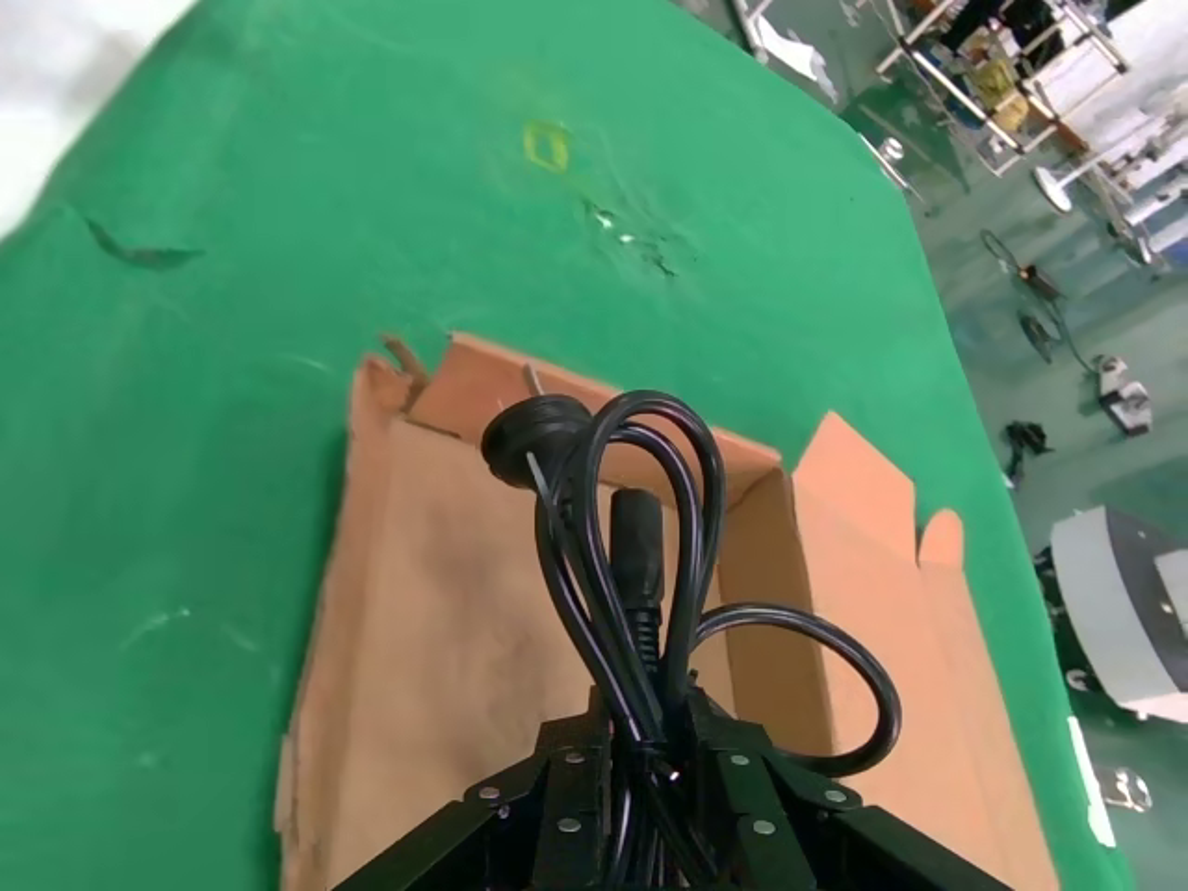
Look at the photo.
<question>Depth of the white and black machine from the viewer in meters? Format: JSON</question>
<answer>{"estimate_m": 1.830}</answer>
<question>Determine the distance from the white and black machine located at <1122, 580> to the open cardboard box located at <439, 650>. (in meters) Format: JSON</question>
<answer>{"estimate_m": 2.104}</answer>
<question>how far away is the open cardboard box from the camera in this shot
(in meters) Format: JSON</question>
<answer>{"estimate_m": 0.274}</answer>
